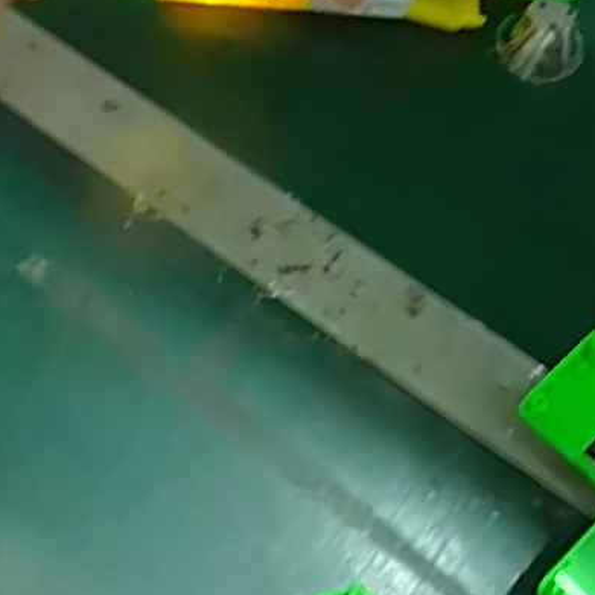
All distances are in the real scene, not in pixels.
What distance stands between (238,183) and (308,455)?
4.92 inches

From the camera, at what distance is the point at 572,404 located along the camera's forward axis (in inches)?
12.40

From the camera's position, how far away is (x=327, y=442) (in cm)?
35.2

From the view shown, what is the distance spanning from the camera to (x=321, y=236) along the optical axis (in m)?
0.387

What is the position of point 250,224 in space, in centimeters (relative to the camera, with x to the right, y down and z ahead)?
(-2.1, -3.2, 38.7)

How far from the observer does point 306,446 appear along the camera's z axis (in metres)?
0.351

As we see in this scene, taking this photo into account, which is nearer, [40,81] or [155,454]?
[155,454]

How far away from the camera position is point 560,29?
0.426m

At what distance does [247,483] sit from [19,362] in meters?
0.105

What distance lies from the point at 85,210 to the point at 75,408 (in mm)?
87

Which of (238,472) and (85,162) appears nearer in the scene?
(238,472)

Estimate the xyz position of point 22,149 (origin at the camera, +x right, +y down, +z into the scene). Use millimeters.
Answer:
(-122, -65, 385)

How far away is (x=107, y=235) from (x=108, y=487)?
106 millimetres

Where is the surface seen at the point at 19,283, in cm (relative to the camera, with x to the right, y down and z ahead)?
(-11.7, -0.6, 37.0)

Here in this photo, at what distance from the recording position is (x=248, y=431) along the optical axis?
354 mm

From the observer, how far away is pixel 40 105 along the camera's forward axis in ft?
1.306

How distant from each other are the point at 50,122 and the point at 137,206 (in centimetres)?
5.7

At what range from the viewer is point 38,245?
1.240ft

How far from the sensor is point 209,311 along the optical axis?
371 mm

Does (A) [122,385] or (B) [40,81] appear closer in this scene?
(A) [122,385]

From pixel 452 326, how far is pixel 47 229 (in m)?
0.179
